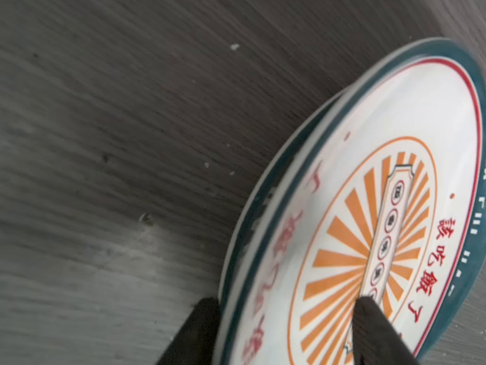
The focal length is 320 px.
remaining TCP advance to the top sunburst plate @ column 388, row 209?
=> 2.2 in.
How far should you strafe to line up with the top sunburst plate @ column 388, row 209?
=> 2.0 in right.
